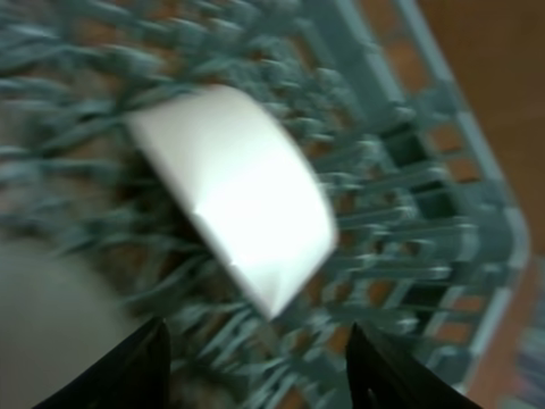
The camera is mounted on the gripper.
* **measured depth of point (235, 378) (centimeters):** 25
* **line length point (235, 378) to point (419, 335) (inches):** 6
